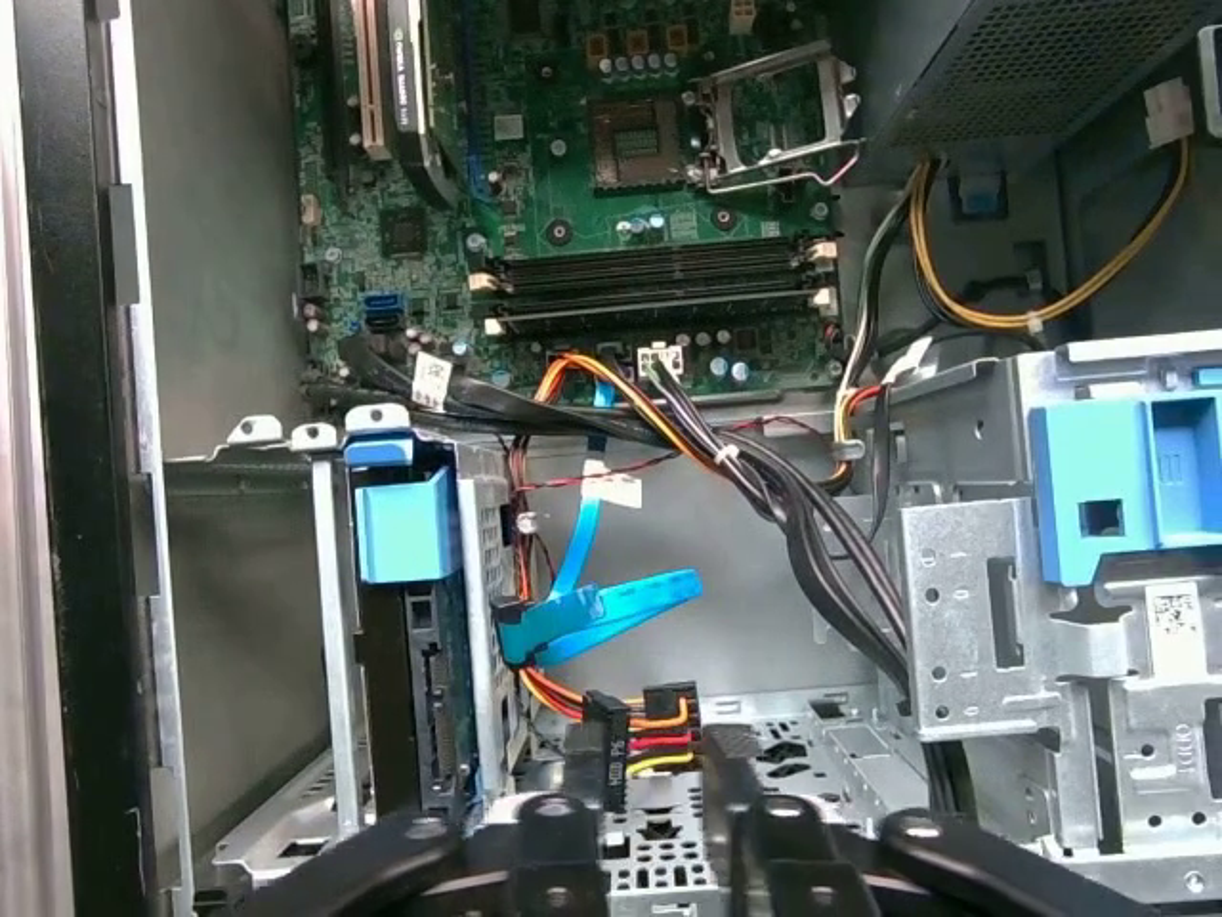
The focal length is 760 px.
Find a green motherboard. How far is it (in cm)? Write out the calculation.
Pixel: (631, 172)
Opposite edges: (302, 198), (833, 198)
Size in pixels = 833 - 302 = 531 px
True size ~ 24.4 cm
Distance from the camera = focal length * true size / size in pixels = 760 * 24.4 / 531 = 34.9 cm
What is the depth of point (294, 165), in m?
0.356
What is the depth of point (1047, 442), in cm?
18.6
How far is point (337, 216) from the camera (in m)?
0.354
